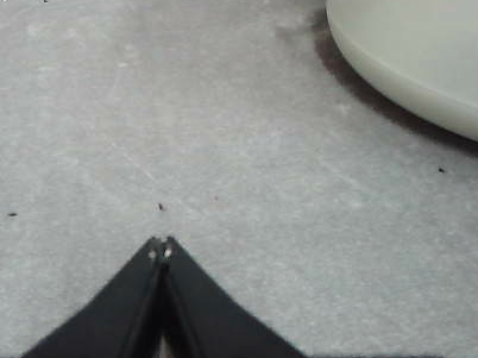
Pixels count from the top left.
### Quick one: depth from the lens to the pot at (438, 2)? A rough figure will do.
approx. 0.25m

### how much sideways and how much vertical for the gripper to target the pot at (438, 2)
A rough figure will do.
right: 0.13m; up: 0.05m

